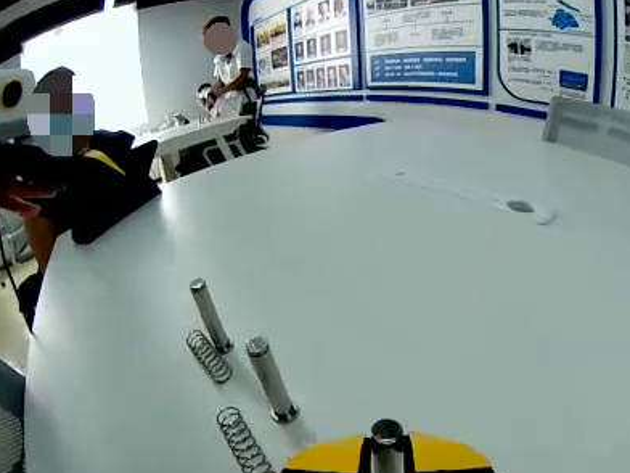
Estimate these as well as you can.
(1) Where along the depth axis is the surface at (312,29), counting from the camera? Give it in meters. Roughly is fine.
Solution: 3.05 meters
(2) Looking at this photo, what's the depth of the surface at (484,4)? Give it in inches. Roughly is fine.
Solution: 64 inches
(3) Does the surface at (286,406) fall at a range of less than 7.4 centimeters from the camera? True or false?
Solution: false
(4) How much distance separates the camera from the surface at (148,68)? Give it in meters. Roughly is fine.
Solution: 3.62 meters
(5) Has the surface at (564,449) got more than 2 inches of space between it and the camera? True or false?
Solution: true
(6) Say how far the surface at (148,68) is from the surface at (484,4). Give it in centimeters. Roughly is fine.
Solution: 382 centimeters
